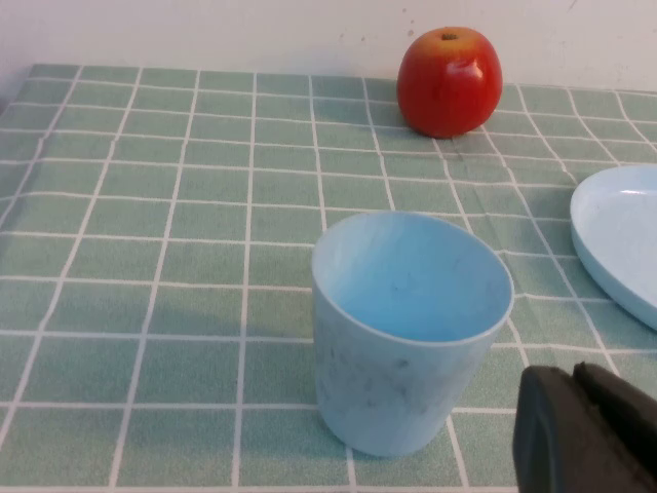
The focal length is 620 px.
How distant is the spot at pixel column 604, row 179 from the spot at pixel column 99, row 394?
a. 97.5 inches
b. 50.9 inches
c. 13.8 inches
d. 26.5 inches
c. 13.8 inches
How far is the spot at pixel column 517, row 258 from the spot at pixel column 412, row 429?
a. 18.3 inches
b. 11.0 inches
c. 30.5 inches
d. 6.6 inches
d. 6.6 inches
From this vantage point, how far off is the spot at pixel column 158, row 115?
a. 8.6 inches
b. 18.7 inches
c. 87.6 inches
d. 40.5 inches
b. 18.7 inches
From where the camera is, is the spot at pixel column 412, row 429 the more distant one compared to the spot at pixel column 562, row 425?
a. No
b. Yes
b. Yes
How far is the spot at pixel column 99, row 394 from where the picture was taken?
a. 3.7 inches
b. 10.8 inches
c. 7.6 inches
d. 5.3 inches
b. 10.8 inches
